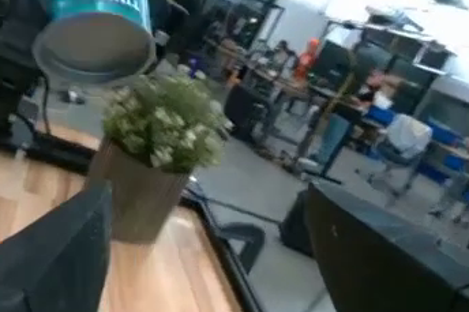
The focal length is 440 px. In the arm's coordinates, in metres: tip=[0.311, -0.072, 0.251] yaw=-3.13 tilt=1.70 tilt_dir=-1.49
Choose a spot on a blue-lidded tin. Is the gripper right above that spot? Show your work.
Blue-lidded tin: at (93, 48)
Where the gripper would land: below the picture
Gap right in the picture: about -0.062 m
Gap up in the picture: about 0.141 m
Picture right, in the arm's axes = (cos(yaw), sin(yaw)) = (cos(-3.13), sin(-3.13)) = (-1.000, -0.012)
Picture up, in the arm's axes = (-sin(yaw), cos(yaw)) = (0.012, -1.000)
Move = gap right * picture right + gap up * picture up = -0.062 * (-1.000, -0.012) + 0.141 * (0.012, -1.000) = (0.064, -0.140) m
Target = tip + move = (0.311, -0.072) + (0.064, -0.140) = (0.375, -0.212) m
Length of the move = sqrt(0.064^2 + (-0.140)^2) = 0.154 m
Lined up (within 0.02 m)? 0.154 >= 0.02, so no
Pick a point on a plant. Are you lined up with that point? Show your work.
Plant: at (167, 123)
Where the gripper would land: below the picture
Gap right in the picture: about 0.012 m
Gap up in the picture: about 0.399 m
Picture right, in the arm's axes = (cos(yaw), sin(yaw)) = (cos(-3.13), sin(-3.13)) = (-1.000, -0.012)
Picture up, in the arm's axes = (-sin(yaw), cos(yaw)) = (0.012, -1.000)
Move = gap right * picture right + gap up * picture up = 0.012 * (-1.000, -0.012) + 0.399 * (0.012, -1.000) = (-0.007, -0.399) m
Target = tip + move = (0.311, -0.072) + (-0.007, -0.399) = (0.304, -0.471) m
Length of the move = sqrt((-0.007)^2 + (-0.399)^2) = 0.399 m
Lined up (within 0.02 m)? 0.399 >= 0.02, so no
